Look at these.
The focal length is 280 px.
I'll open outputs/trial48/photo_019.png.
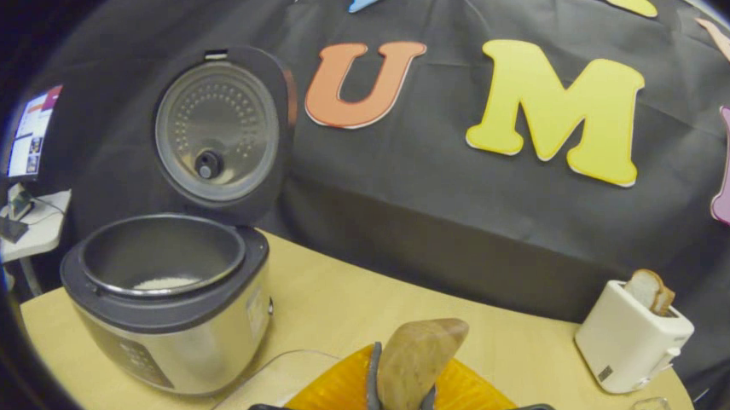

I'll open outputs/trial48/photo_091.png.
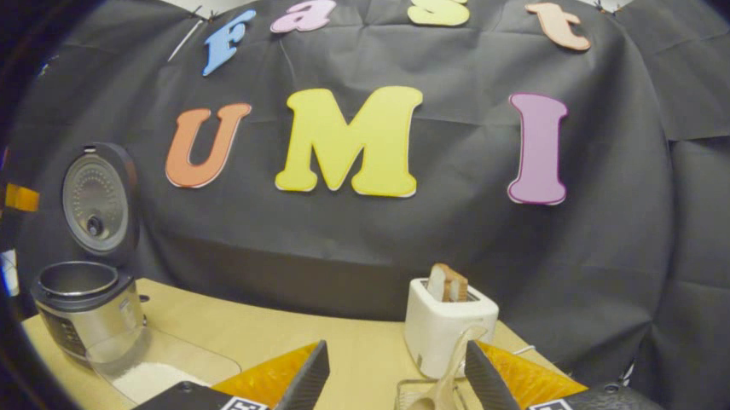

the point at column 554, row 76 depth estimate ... 0.536m
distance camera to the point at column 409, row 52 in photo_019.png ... 0.610m
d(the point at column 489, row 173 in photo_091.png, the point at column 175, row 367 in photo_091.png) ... 0.752m
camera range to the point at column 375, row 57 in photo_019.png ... 0.657m
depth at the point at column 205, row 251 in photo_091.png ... 0.705m
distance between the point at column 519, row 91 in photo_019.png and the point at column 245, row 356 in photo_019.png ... 0.663m
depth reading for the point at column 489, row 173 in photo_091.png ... 0.569m
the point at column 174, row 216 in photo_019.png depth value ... 0.339m
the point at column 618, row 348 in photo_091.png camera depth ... 0.420m
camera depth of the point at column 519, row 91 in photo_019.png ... 0.468m
